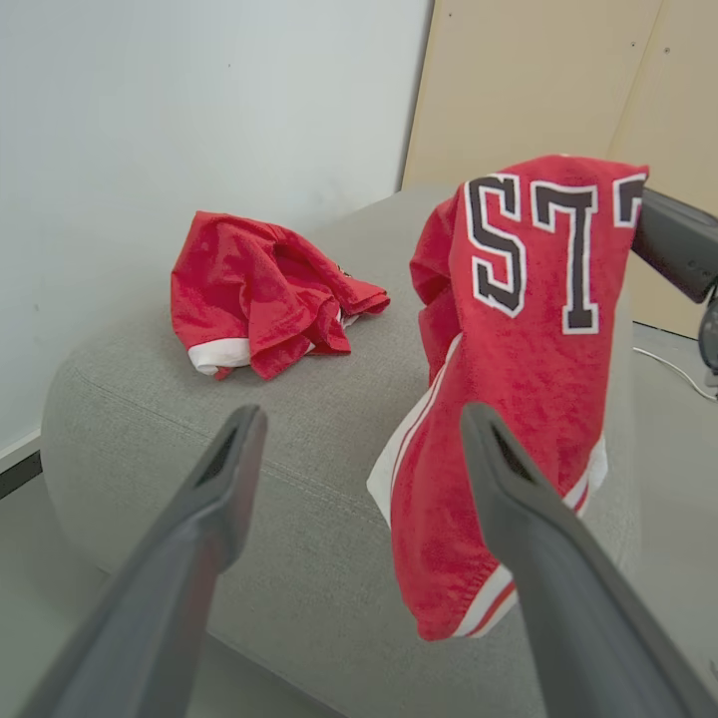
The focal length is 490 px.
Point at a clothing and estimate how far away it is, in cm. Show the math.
Position in the image: (264, 297)
Edges: (173, 271), (348, 343)
Apparent size = sqrt((348 - 173)^2 + (343 - 271)^2) = 189 px
Physical size ≈ 16.8 cm
Distance = focal length * physical size / apparent size = 490 * 16.8 / 189 = 43.6 cm
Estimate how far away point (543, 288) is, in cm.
19.0
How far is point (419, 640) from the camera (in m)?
0.34
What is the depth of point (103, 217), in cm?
68.7
